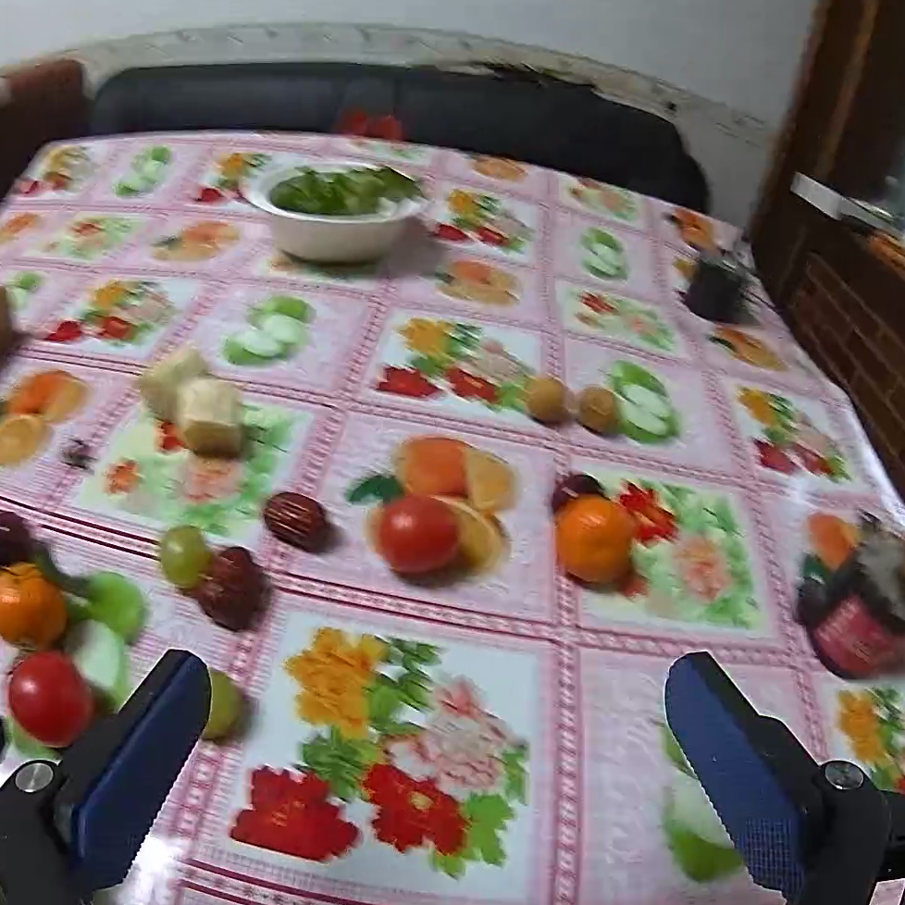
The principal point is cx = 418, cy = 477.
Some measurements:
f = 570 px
From the gripper camera's point of view, where exactly is the green grape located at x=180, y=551? Please answer with x, y, z in cm using the axes x right, y up, z forward. (-9.9, -2.3, 20.6)
